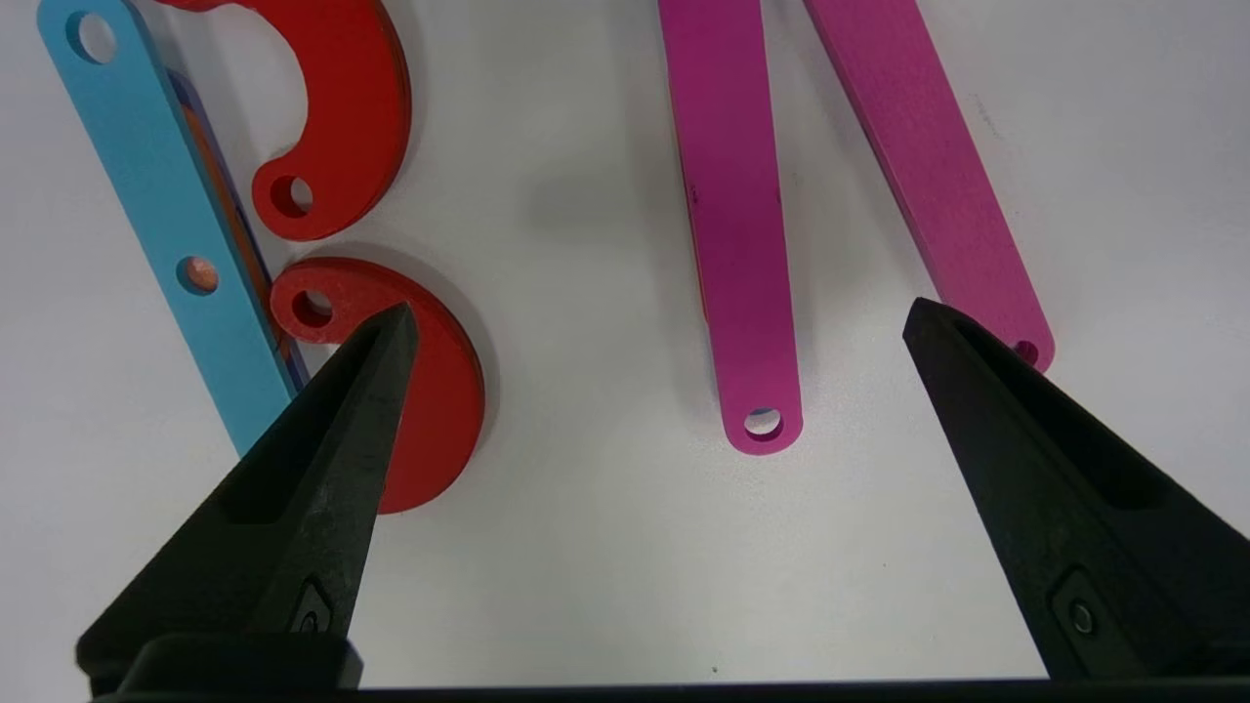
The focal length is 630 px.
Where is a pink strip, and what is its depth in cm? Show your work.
Location: (874, 35)
Edge pixels: (897, 198), (979, 160)
Apparent span = sqrt((979 - 897)^2 + (198 - 160)^2) = 90 px
Real span: about 1.9 cm
Distance from the camera = focal length * real span / apparent span = 630 * 1.9 / 90 = 13.3 cm
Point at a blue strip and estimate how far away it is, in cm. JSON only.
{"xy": [123, 96], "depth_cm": 13.2}
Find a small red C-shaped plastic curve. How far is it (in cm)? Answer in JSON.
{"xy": [345, 157], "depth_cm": 14.1}
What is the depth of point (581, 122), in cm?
14.4
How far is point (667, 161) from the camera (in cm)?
14.6
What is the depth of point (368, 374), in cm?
9.8
